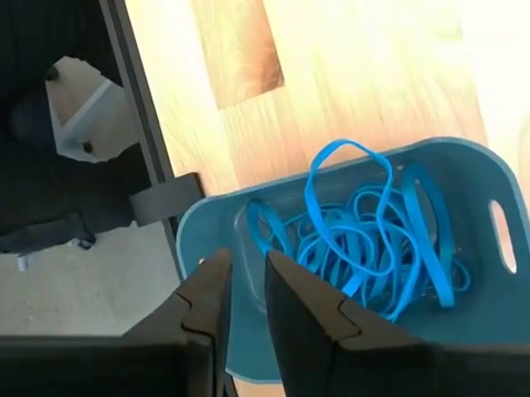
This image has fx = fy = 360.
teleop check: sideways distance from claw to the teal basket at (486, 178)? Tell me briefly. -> Approximately 4.1 inches to the right.
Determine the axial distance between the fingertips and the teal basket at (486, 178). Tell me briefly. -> That'd be 1.9 inches.
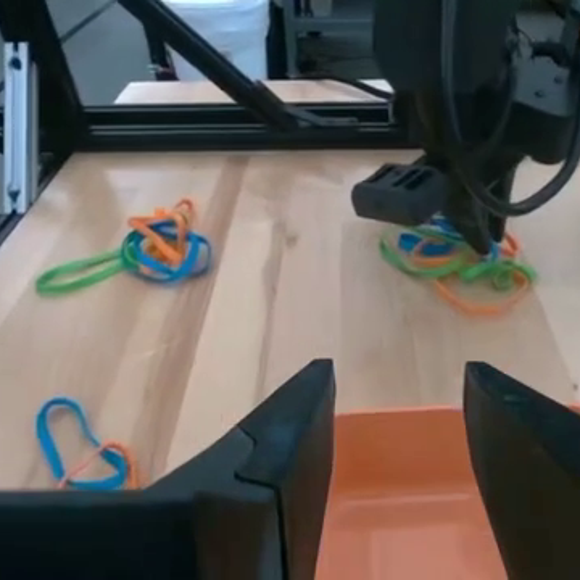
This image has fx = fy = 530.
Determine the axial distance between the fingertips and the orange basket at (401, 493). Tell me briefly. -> That'd be 4.5 inches.
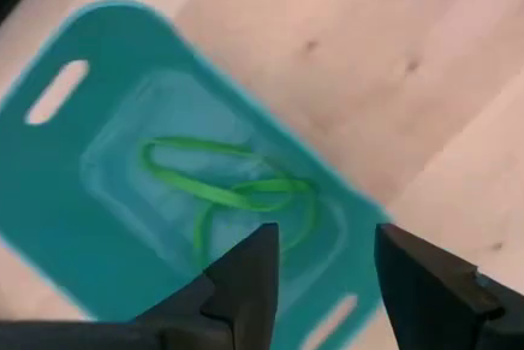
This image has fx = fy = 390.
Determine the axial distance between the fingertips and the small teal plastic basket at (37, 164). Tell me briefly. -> That'd be 2.5 inches.
